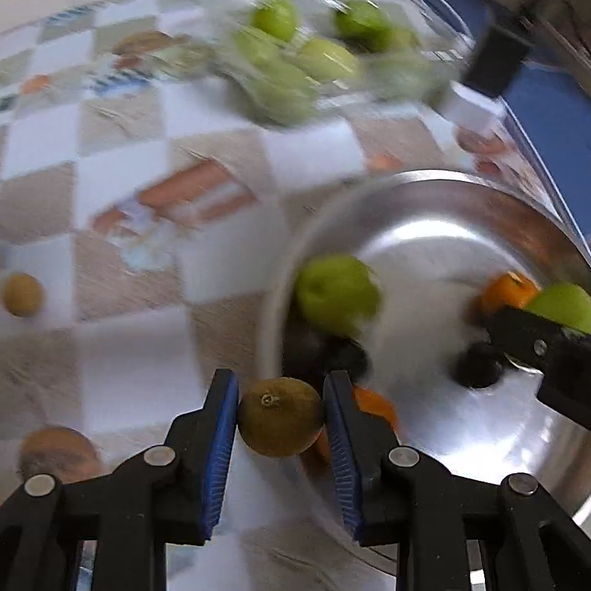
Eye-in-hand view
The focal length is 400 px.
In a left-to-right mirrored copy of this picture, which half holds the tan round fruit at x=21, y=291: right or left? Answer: right
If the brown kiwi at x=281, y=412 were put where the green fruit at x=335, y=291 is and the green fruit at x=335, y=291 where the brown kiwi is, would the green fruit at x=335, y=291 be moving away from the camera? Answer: no
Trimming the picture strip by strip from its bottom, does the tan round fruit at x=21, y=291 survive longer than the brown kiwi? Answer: yes
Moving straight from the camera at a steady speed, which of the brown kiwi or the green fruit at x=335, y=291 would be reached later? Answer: the green fruit
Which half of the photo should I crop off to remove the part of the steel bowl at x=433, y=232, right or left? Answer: right
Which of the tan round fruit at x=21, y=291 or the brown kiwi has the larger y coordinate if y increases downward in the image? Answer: the brown kiwi
